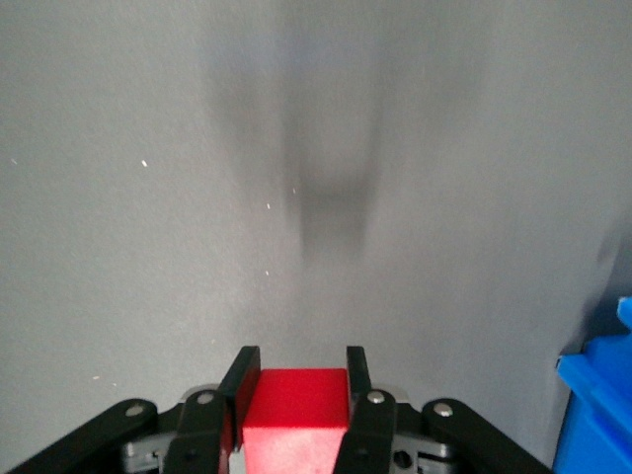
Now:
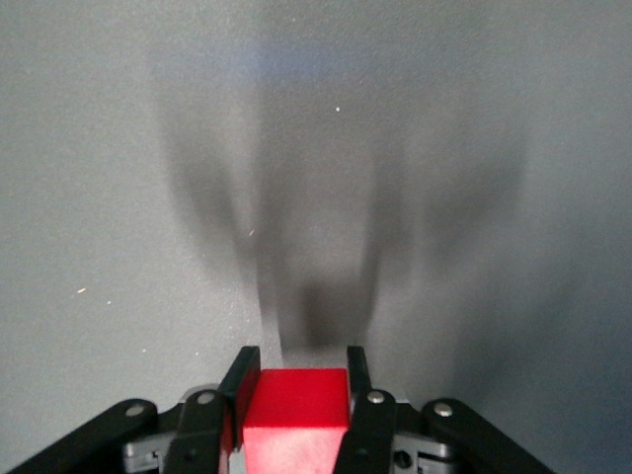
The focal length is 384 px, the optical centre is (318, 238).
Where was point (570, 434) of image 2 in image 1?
hidden
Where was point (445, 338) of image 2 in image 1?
hidden
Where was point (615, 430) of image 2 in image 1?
hidden
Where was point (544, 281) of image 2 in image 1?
[399, 367]
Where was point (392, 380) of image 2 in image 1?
hidden
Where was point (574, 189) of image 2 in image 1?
[412, 315]
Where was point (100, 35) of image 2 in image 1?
[117, 237]
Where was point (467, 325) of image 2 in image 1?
hidden
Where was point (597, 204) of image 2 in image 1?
[428, 324]
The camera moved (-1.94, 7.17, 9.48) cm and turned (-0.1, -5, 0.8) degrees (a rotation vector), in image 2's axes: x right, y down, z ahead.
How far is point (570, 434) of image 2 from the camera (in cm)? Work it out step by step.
Same point in image 1: hidden, so can't triangulate
Depth by eye ≈ 20.5 cm
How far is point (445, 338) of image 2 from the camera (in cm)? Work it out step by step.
Same point in image 1: hidden, so can't triangulate
Depth by eye ≈ 18.2 cm
